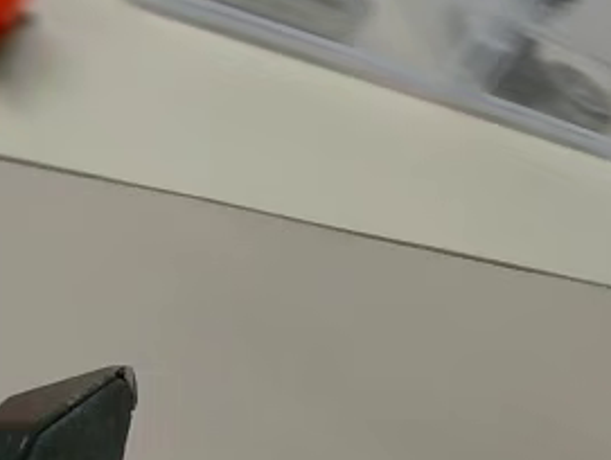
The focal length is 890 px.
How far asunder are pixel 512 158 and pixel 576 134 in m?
0.056

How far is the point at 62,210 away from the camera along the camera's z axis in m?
0.252

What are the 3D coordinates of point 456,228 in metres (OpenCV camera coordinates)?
(0.058, 0.000, 0.342)

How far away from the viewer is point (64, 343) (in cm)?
21.4

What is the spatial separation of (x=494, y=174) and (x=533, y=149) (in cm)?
5.1

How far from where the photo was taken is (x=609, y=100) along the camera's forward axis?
0.445 metres

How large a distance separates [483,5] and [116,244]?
22.2 cm

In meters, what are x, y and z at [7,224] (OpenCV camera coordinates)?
(-0.078, -0.001, 0.238)

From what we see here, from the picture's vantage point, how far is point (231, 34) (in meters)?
0.380

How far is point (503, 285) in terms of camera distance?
1.070 ft

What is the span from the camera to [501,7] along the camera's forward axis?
40.1 centimetres

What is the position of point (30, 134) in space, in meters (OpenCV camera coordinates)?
(-0.081, -0.028, 0.271)

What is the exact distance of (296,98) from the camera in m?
0.367

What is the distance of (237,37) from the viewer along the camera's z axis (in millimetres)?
381

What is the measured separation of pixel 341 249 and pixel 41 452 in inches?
8.82

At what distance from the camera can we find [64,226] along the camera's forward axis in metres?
0.247
